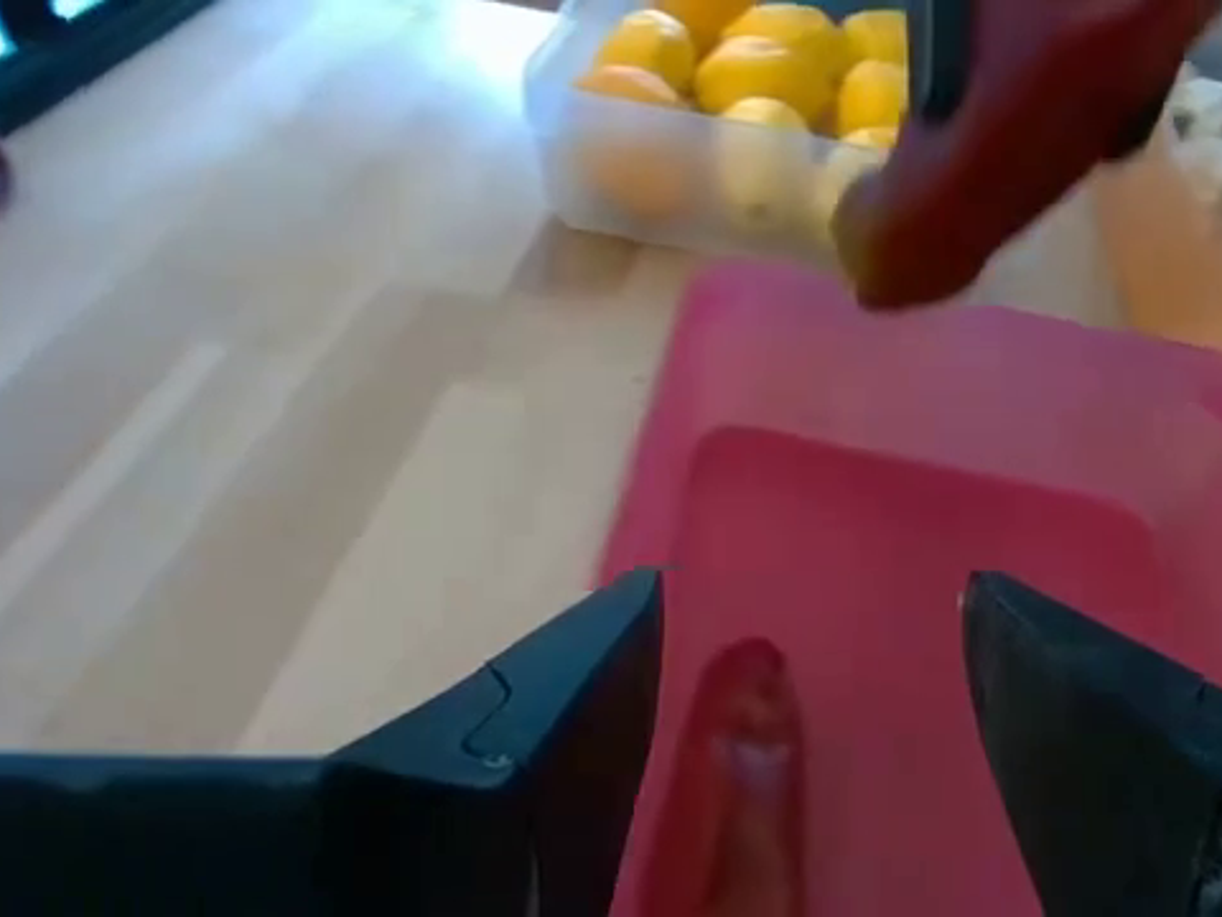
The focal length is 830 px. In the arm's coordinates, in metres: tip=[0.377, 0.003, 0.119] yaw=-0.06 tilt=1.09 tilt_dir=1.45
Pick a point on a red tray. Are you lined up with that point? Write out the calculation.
Red tray: pixel (882, 454)
Going straight down, the gripper lands at: (708, 873)
Error right in the image ≈ 0.063 m
Error up in the image ≈ 0.149 m
Image right, in the arm's axes = (cos(yaw), sin(yaw)) = (cos(-0.06), sin(-0.06)) = (0.998, -0.060)
Image up, in the arm's axes = (-sin(yaw), cos(yaw)) = (0.060, 0.998)
Move = error right × image right + error up × image up = 0.063 × (0.998, -0.060) + 0.149 × (0.060, 0.998) = (0.072, 0.145) m
New position = tip + move = (0.377, 0.003) + (0.072, 0.145) = (0.449, 0.148) m
Distance to move = √(0.072² + 0.145²) = 0.162 m
Lined up (within 0.02 m)? 0.162 ≥ 0.02, so no
